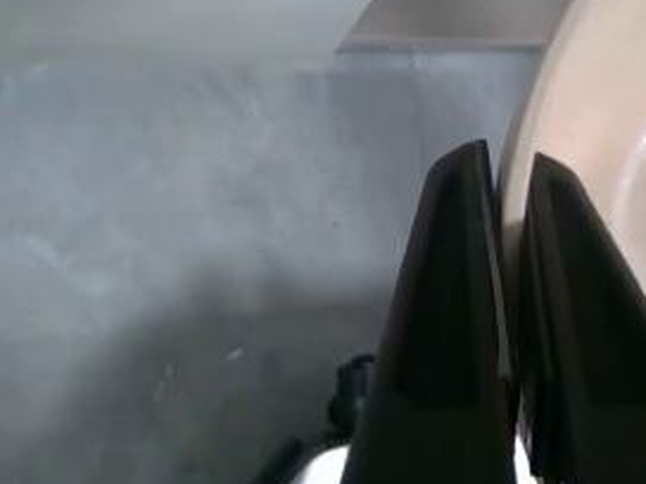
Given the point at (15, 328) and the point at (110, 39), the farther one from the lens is the point at (15, 328).
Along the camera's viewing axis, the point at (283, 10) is 566 millimeters out.
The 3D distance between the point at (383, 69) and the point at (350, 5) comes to 242 millimeters.
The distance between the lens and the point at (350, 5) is 569 millimeters.
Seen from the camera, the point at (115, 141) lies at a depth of 735 millimeters.
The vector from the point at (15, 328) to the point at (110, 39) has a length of 270 millimeters.
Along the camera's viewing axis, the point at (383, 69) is 807 millimeters out.
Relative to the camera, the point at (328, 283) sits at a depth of 777 millimeters.
